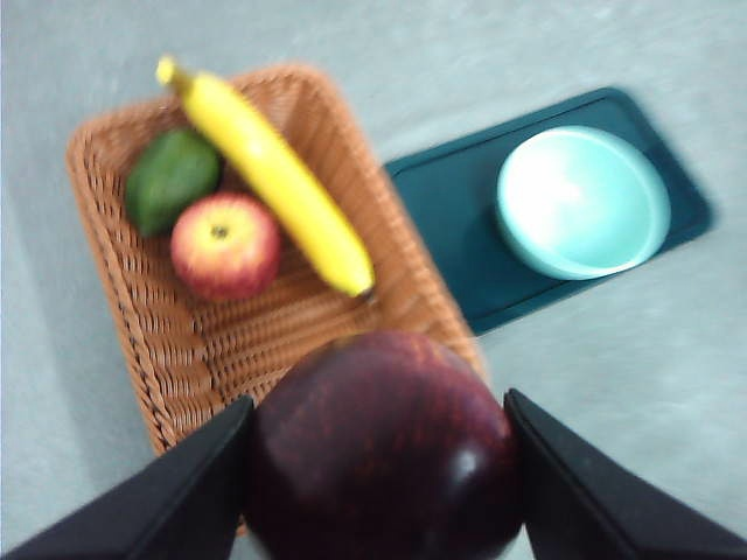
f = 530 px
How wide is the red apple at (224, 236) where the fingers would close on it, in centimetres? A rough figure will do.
7

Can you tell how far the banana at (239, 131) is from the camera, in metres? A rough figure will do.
0.36

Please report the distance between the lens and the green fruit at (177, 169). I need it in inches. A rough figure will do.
14

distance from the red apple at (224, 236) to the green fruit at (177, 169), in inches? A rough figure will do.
3

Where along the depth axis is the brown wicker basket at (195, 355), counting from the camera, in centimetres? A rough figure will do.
36

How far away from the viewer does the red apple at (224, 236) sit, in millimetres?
328

